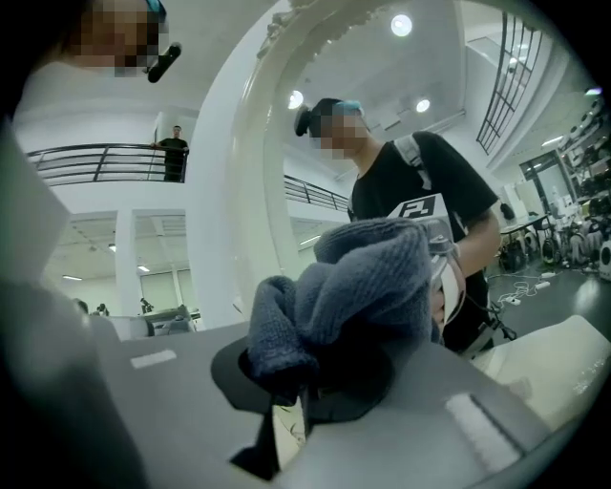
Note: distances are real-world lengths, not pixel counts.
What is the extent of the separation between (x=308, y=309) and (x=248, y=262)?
0.318 ft

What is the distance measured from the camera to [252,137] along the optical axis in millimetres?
149

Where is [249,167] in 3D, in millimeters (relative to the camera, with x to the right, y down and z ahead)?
(-67, -89, 153)

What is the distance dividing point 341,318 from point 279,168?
0.608ft

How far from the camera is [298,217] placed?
341.0 cm

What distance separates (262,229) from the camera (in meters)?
0.152

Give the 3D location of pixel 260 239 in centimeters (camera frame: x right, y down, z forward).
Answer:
(-4.9, -0.4, 14.9)

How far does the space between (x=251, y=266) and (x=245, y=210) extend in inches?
2.43

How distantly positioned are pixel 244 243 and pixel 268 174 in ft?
0.295

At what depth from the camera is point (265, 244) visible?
0.150 meters

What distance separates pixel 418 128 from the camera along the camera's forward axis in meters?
3.336

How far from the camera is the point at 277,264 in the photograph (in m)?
0.149

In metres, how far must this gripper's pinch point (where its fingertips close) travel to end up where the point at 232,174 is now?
0.165

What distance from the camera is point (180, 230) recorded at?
7.186 ft

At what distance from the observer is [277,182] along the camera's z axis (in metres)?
0.175

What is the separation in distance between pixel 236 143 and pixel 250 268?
0.151m

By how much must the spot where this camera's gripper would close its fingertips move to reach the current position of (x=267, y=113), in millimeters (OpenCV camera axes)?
(-44, -225, 43)

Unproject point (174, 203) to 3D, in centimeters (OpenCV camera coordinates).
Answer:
(-185.9, -55.1, 157.6)

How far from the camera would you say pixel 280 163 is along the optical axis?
179 millimetres

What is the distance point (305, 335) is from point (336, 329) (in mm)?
15
